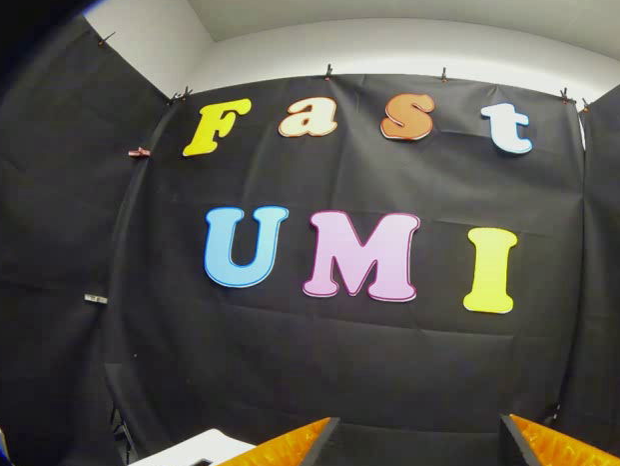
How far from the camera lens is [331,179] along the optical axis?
114.5 centimetres

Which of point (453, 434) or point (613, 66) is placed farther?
point (613, 66)

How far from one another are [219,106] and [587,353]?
1.915 m

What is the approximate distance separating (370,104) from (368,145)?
234 millimetres

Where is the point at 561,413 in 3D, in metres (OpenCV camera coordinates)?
(0.795, 0.698, 0.659)

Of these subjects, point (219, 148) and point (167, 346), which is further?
point (219, 148)

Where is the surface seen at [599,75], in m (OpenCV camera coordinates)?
(1.360, -1.107, 0.987)

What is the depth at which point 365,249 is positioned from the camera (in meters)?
1.037

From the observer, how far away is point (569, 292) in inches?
30.72

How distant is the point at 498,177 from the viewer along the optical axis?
96.9cm

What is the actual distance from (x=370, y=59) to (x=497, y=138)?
76.1 cm

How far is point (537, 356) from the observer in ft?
2.517

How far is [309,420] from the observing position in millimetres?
959

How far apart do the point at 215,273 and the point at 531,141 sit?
1.312m

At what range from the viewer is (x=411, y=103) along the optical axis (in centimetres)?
114.7

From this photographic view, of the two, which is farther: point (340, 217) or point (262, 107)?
point (262, 107)

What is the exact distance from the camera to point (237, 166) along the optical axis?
4.170ft

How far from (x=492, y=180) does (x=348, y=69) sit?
2.917 ft

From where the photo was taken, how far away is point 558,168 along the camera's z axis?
89.9 cm

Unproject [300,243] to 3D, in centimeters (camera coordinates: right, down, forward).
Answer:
(-3.5, 4.0, 111.2)

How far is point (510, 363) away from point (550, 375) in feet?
0.546
